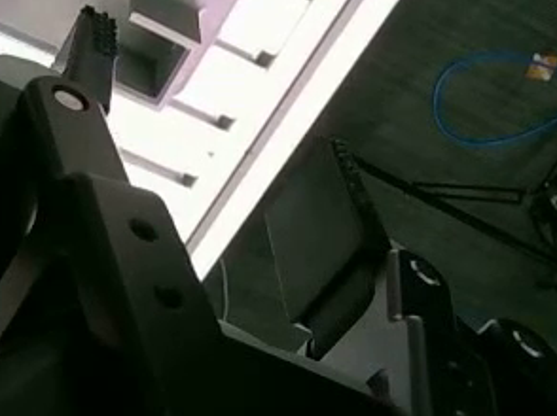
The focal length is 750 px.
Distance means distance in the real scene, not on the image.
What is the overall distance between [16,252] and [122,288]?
1.30 inches

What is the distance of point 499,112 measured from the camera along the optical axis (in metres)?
1.440

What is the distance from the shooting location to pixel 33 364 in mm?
74

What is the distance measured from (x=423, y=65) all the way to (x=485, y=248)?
45.1cm

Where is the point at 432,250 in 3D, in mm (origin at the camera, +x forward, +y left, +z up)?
(1606, -306, -84)

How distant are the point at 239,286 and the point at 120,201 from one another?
154.3 cm

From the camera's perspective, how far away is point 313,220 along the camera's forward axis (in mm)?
156

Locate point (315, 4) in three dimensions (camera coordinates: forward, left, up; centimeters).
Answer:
(35.8, -1.7, 9.7)

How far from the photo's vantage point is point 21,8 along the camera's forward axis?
0.329 metres

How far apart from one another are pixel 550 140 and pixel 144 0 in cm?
129.6

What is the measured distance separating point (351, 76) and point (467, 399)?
4.206 ft

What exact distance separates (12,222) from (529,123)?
145.4 centimetres

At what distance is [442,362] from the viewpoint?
0.343ft

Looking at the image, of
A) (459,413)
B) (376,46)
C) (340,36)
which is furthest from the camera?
(376,46)

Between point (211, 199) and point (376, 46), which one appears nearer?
point (211, 199)

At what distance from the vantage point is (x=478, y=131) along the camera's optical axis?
1.460 meters

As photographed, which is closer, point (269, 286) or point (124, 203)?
point (124, 203)

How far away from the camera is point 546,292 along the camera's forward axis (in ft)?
5.641

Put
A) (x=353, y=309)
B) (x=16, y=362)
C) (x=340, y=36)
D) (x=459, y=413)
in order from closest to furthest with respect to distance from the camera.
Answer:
(x=16, y=362)
(x=459, y=413)
(x=353, y=309)
(x=340, y=36)

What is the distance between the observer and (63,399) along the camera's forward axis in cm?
7.2

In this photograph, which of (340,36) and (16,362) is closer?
(16,362)

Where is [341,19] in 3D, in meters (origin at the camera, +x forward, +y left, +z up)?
(0.365, -0.030, 0.090)

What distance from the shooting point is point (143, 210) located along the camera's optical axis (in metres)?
0.093
